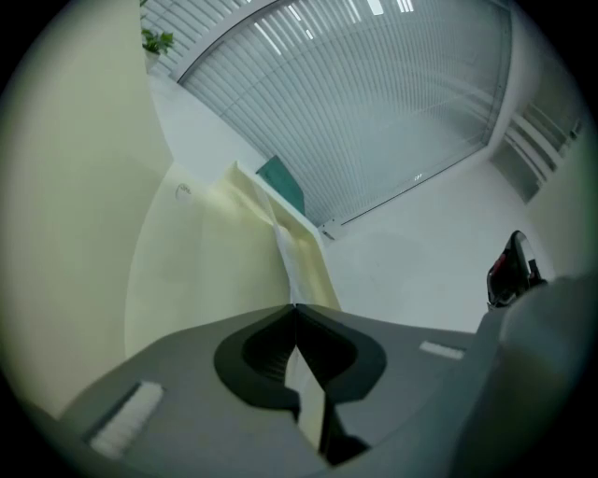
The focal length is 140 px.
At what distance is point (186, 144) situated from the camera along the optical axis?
0.620 feet

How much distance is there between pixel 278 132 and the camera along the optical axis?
0.399 metres

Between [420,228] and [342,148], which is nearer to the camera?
[342,148]

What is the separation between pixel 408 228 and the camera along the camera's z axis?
0.783 meters

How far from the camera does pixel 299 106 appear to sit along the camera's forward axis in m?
0.341

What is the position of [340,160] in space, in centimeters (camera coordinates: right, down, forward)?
(17.6, -33.8, 55.0)

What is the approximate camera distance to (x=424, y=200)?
76.7 centimetres

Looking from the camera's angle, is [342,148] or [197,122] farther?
[342,148]

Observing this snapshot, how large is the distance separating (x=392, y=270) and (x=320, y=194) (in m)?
0.630

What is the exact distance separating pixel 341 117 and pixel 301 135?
15.8 centimetres

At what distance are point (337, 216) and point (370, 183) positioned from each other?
0.282 meters

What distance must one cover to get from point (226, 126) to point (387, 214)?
973 mm

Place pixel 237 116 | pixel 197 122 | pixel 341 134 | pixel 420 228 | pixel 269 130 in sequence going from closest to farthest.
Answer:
pixel 197 122 → pixel 237 116 → pixel 269 130 → pixel 341 134 → pixel 420 228

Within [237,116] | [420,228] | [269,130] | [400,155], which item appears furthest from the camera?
[420,228]

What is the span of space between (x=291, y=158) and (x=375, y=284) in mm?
824

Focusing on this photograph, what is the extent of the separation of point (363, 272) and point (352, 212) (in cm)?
39.6

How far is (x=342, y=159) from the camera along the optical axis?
549 mm

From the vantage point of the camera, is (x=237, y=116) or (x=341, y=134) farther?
(x=341, y=134)

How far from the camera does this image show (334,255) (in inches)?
36.35

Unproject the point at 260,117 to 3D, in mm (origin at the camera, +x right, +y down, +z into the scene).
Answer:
(-120, -369, 342)

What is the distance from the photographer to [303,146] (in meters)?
0.462

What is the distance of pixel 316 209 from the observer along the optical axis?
779 millimetres

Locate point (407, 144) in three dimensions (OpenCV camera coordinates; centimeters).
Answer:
(53.7, -47.0, 52.1)
